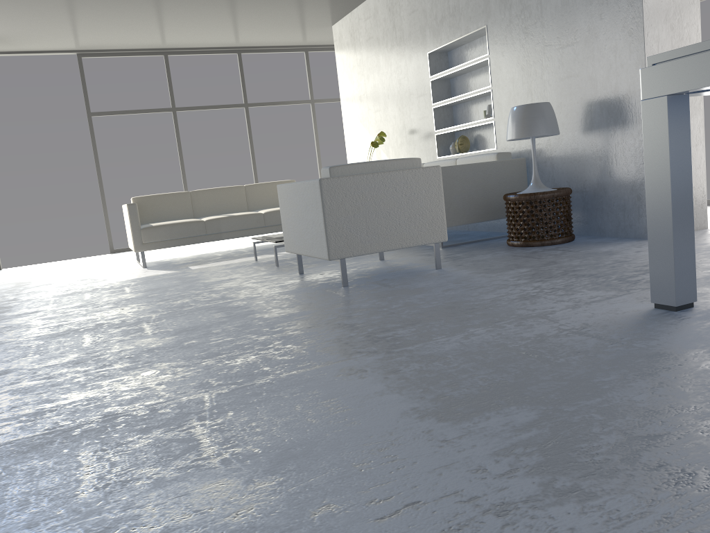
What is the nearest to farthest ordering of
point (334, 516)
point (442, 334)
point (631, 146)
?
point (334, 516) < point (442, 334) < point (631, 146)

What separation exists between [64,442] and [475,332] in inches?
51.2

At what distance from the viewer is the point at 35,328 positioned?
316cm

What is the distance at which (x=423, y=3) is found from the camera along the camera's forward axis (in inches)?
225

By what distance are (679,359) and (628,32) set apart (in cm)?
280

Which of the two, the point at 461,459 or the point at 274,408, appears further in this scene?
the point at 274,408

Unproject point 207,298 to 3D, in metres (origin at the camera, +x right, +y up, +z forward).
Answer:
(-0.83, -0.18, 3.47)

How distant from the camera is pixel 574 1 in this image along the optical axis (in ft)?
13.3

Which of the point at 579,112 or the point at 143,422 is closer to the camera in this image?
the point at 143,422

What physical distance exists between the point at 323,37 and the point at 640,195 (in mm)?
5545

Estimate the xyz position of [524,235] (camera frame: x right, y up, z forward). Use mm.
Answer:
(1125, 205, 4081)

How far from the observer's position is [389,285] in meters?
3.23

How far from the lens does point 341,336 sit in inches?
89.1

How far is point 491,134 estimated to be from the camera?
5.44 metres

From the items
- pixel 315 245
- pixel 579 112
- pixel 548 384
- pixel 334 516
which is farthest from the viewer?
pixel 579 112

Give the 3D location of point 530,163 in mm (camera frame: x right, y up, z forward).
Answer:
(1342, 789, 4714)

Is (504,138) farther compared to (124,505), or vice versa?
(504,138)

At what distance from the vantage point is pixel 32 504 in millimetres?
1216

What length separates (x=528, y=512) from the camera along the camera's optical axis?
0.99 m

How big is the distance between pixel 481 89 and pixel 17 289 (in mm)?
4155

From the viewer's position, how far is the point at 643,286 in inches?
98.9

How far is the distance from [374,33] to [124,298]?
4289 mm

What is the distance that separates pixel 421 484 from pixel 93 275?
5018 mm
